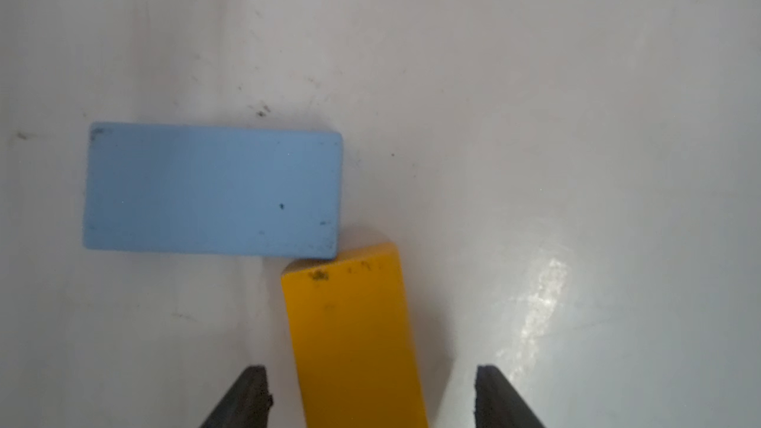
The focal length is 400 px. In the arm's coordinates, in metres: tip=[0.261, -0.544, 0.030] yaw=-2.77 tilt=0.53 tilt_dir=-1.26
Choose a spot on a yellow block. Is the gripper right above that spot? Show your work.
Yellow block: pixel (348, 316)
Spot straight below the gripper: (373, 390)
Gap right in the image ≈ -0.005 m
Gap up in the image ≈ 0.017 m
Image right, in the arm's axes = (cos(yaw), sin(yaw)) = (cos(-2.77), sin(-2.77)) = (-0.932, -0.363)
Image up, in the arm's axes = (-sin(yaw), cos(yaw)) = (0.363, -0.932)
Move = gap right × image right + gap up × image up = -0.005 × (-0.932, -0.363) + 0.017 × (0.363, -0.932) = (0.011, -0.014) m
Goal = tip + move = (0.261, -0.544) + (0.011, -0.014) = (0.272, -0.558) m
Length of the move = √(0.011² + (-0.014)²) = 0.018 m
Lined up (within 0.02 m)? 0.018 < 0.02, so yes
